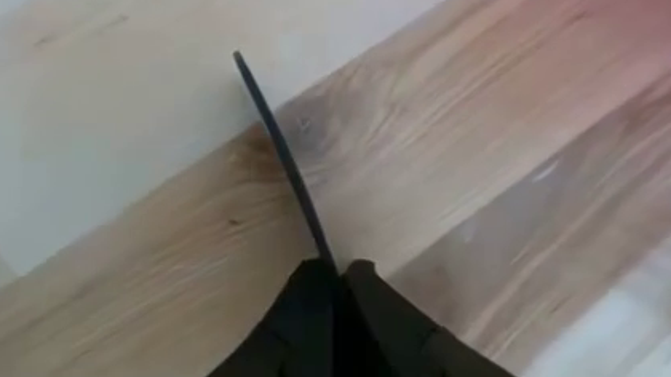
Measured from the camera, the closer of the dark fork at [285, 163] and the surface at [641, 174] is the dark fork at [285, 163].
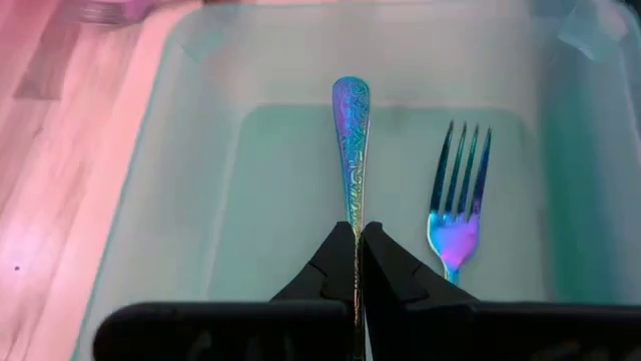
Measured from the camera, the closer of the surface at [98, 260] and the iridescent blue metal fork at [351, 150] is the iridescent blue metal fork at [351, 150].
